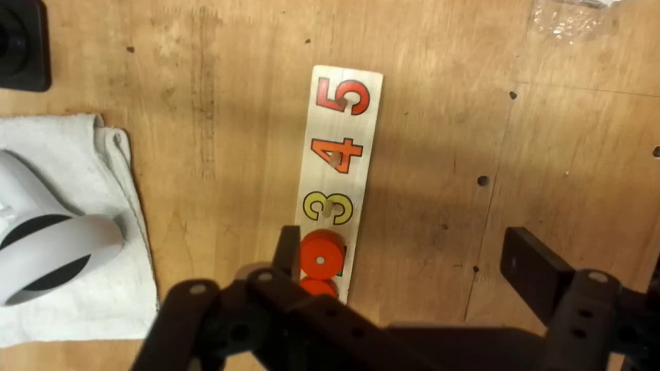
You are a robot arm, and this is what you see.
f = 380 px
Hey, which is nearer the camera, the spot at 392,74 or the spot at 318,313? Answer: The spot at 318,313
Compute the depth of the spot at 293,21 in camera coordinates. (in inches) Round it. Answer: About 11 inches
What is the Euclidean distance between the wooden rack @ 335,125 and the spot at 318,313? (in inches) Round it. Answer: About 9 inches
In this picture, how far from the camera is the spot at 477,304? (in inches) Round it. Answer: About 13 inches
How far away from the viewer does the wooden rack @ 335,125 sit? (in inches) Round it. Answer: About 12 inches
